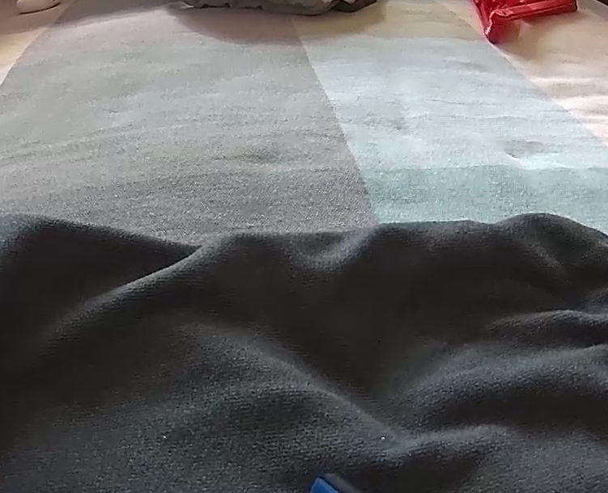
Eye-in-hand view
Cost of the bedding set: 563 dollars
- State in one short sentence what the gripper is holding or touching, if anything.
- The gripper doesn't appear to be holding anything, though a small blue and black tip is visible against the dark cloth.
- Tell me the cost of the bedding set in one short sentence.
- The bedding set costs 563 dollars.
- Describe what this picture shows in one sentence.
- A dark, wrinkled cloth lies in front of a surface covered with a pale color-blocked sheet, with a red item and parts of other things at the far edge.
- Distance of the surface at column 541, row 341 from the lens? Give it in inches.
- Depth: 7.7 inches.
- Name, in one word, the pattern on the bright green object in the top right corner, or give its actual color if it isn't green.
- Red
